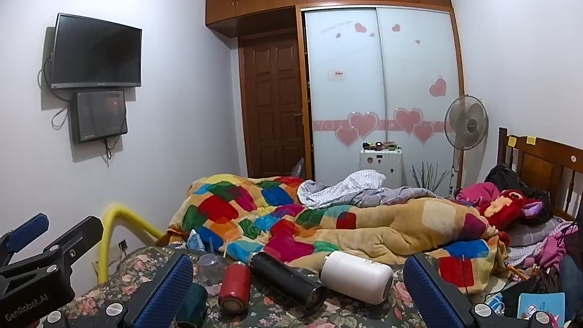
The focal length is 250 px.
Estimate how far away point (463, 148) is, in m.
1.552
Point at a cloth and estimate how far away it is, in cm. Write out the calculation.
Pixel: (315, 195)
Edges: (298, 197), (383, 181)
Apparent size = sqrt((383 - 298)^2 + (197 - 181)^2) = 86 px
Physical size ≈ 44.6 cm
Depth = focal length * physical size / apparent size = 250 * 44.6 / 86 = 129.7 cm
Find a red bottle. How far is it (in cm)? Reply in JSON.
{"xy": [234, 288], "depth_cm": 44.7}
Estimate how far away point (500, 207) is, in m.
0.803
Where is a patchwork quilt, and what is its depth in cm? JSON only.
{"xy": [239, 215], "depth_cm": 102.3}
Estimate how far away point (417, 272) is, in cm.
10.3
